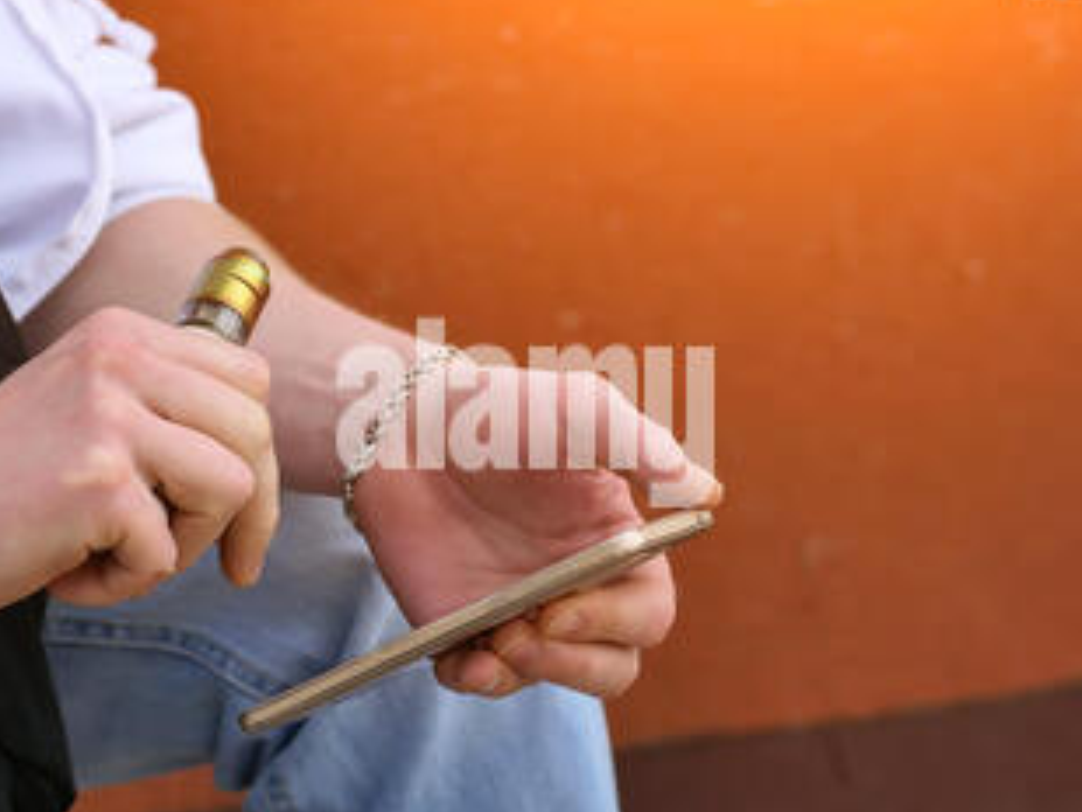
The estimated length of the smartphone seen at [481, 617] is 143 millimeters.
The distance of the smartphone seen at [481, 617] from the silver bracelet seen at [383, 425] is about 106 millimeters.
